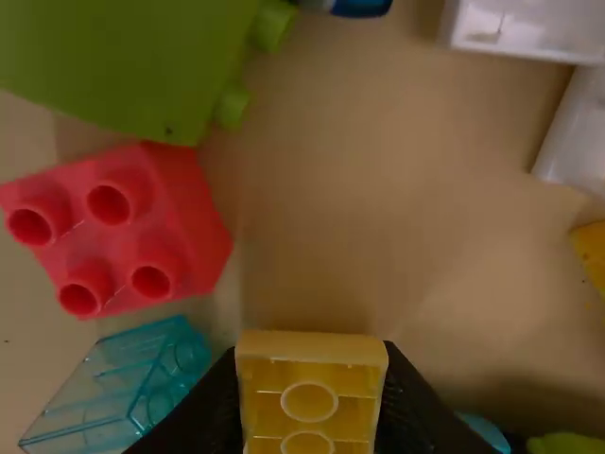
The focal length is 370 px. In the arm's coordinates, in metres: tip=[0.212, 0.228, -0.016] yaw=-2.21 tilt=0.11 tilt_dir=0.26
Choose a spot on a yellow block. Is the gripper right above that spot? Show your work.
Yellow block: at (310, 401)
Where the gripper would land: (312, 364)
Offset right in the picture ≈ 0.000 m
Offset up in the picture ≈ -0.001 m
Picture right, in the arm's axes = (cos(yaw), sin(yaw)) = (cos(-2.21), sin(-2.21)) = (-0.597, -0.803)
Picture up, in the arm's axes = (-sin(yaw), cos(yaw)) = (0.803, -0.597)
Move = offset right × picture right + offset up × picture up = 0.000 × (-0.597, -0.803) + (-0.001) × (0.803, -0.597) = (-0.001, 0.001) m
Target = tip + move = (0.212, 0.228) + (-0.001, 0.001) = (0.211, 0.229) m
Length of the move = √((-0.001)² + 0.001²) = 0.001 m
Lined up (within 0.02 m)? 0.001 < 0.02, so yes
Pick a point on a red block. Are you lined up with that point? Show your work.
Red block: at (128, 227)
Where the gripper would land: (312, 364)
Offset right in the picture ≈ -0.034 m
Offset up in the picture ≈ 0.042 m
Picture right, in the arm's axes = (cos(yaw), sin(yaw)) = (cos(-2.21), sin(-2.21)) = (-0.597, -0.803)
Picture up, in the arm's axes = (-sin(yaw), cos(yaw)) = (0.803, -0.597)
Move = offset right × picture right + offset up × picture up = -0.034 × (-0.597, -0.803) + 0.042 × (0.803, -0.597) = (0.054, 0.002) m
Target = tip + move = (0.212, 0.228) + (0.054, 0.002) = (0.266, 0.230) m
Length of the move = √(0.054² + 0.002²) = 0.054 m
Lined up (within 0.02 m)? 0.054 ≥ 0.02, so no
